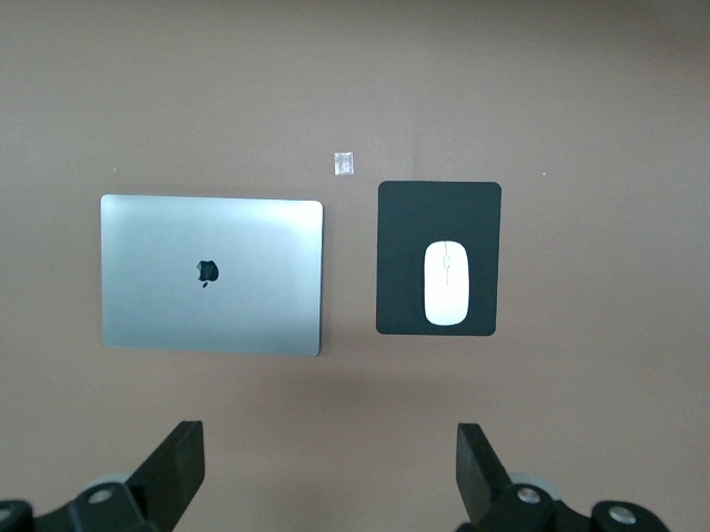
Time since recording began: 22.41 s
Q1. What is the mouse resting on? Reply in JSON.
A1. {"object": "mouse", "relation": "on", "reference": "dark mouse pad"}

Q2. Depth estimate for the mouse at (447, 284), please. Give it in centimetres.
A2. 57.2 centimeters

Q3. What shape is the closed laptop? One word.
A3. Rectangular

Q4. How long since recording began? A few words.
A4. 22.41 seconds

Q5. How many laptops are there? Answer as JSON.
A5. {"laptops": 1}

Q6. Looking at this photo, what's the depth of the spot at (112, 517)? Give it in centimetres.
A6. 9.8 centimeters

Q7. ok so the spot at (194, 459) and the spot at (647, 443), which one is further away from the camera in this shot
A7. The spot at (647, 443)

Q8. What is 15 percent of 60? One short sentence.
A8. 15 percent of 60 is 9.

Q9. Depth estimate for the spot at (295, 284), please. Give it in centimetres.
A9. 57.4 centimeters

